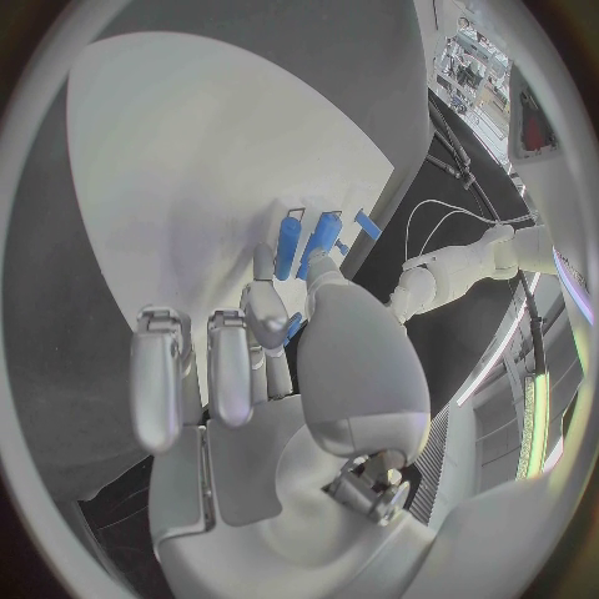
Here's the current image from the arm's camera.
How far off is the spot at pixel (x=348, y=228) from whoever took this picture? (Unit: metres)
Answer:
0.264 metres.
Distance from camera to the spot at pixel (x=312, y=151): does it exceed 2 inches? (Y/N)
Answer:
Y.
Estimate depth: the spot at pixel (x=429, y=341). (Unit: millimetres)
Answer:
761 millimetres.
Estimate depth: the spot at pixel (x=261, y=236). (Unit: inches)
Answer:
5.1 inches.
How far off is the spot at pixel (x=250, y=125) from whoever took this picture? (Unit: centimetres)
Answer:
6.6 centimetres.
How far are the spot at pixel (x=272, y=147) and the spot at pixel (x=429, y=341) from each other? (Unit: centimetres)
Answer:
107.4 centimetres.
